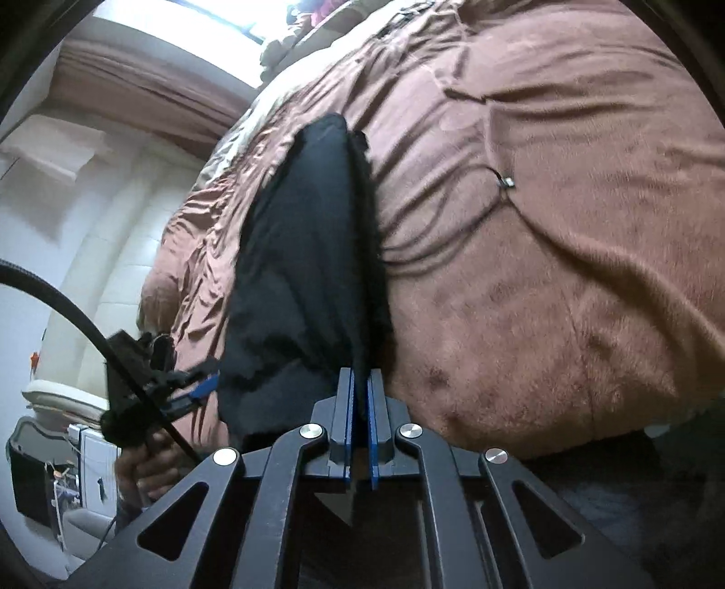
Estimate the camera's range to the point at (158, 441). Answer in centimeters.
The point at (158, 441) sits about 21.2 centimeters away.
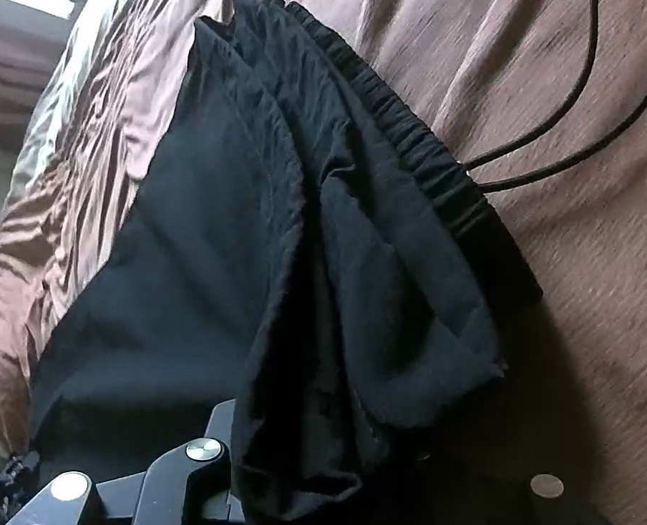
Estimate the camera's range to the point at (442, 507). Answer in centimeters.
The point at (442, 507) sits about 7.2 centimeters away.
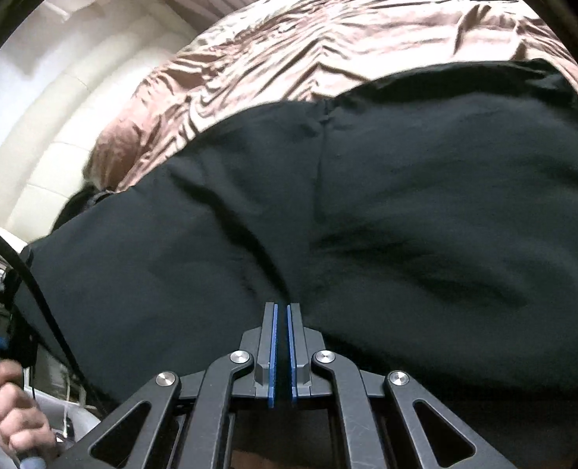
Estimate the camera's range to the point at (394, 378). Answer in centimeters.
The point at (394, 378) sits about 6.5 centimeters away.
